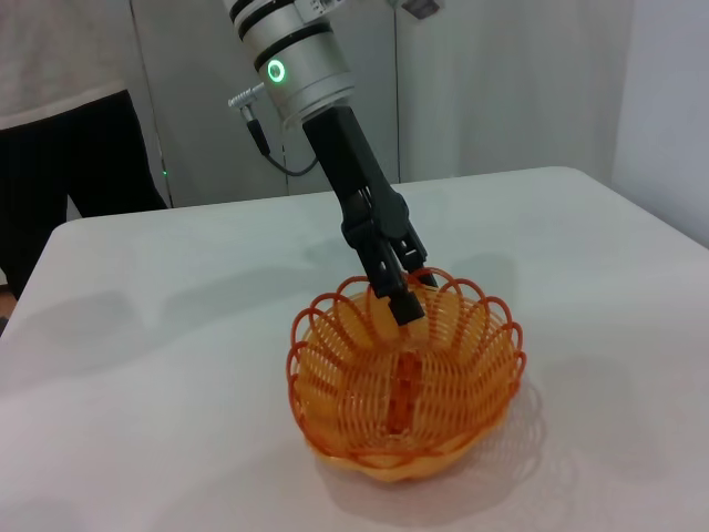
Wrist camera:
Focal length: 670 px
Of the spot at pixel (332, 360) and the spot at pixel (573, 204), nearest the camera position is the spot at pixel (332, 360).
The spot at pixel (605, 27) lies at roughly 103 cm from the camera.
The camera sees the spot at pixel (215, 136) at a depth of 208 cm.
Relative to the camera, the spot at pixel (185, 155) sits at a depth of 209 cm.
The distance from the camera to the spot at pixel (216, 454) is 41 cm.
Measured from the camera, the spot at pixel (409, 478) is 39 cm away.
